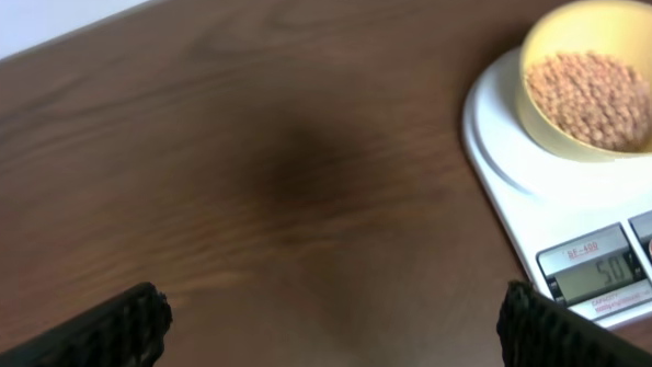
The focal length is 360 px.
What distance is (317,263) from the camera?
29.1cm

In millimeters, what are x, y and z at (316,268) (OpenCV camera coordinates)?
(-8, 69, 290)

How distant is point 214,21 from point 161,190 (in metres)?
0.196

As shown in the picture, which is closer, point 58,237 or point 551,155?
point 551,155

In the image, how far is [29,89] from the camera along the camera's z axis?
39.9 centimetres

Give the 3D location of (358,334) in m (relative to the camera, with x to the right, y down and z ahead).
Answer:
(0.025, 0.115, 0.270)

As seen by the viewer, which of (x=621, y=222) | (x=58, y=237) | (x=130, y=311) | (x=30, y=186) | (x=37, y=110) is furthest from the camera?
(x=37, y=110)

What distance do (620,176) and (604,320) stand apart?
0.102 meters

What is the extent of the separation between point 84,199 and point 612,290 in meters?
0.445

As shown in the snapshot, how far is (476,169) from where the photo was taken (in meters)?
0.283

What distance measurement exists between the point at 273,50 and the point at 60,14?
0.807 ft

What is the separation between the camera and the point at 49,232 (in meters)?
0.337

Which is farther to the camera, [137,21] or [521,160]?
[137,21]

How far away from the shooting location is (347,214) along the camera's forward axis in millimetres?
301

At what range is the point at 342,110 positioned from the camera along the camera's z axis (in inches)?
13.17

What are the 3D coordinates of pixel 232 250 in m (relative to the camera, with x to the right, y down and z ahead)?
(-0.079, 0.057, 0.306)

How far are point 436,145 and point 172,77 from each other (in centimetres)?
27.8

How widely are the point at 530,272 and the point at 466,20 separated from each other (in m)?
0.247

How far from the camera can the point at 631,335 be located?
0.791ft

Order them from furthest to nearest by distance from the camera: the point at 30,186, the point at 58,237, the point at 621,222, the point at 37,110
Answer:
1. the point at 37,110
2. the point at 30,186
3. the point at 58,237
4. the point at 621,222

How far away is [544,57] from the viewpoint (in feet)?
0.866

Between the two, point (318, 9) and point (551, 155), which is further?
point (318, 9)

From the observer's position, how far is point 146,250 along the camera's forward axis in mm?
317
